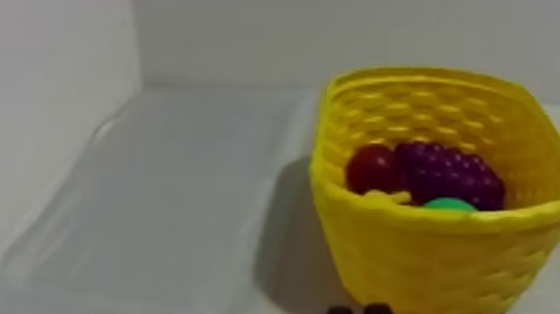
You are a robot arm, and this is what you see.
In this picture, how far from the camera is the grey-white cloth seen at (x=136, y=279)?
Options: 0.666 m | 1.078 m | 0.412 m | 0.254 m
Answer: 0.412 m
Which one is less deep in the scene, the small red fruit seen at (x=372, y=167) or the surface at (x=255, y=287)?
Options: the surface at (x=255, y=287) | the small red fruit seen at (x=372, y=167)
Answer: the surface at (x=255, y=287)
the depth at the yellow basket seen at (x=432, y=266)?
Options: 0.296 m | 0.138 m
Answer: 0.296 m
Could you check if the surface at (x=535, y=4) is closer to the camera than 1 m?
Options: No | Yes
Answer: Yes
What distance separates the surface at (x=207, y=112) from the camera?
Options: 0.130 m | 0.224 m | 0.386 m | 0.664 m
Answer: 0.664 m
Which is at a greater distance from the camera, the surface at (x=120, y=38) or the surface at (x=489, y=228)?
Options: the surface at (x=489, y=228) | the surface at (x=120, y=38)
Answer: the surface at (x=120, y=38)
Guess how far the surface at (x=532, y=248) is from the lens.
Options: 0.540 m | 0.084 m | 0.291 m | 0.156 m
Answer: 0.291 m
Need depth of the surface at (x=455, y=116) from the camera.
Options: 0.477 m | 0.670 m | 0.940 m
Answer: 0.477 m
